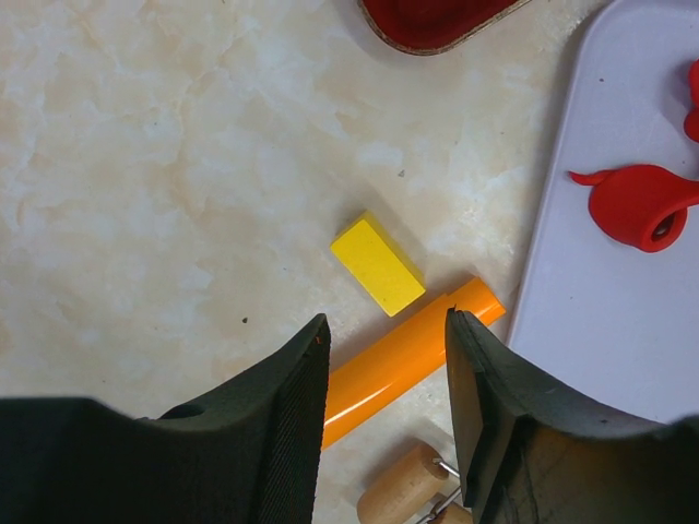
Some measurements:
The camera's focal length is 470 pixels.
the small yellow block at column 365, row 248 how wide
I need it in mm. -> approximately 27 mm
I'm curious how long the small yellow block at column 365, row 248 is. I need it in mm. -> approximately 50 mm
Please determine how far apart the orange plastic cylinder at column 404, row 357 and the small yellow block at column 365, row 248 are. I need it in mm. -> approximately 62 mm
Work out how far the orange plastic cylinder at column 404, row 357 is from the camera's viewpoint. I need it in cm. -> approximately 25.1 cm
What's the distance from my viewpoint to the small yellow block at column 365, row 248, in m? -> approximately 0.240 m
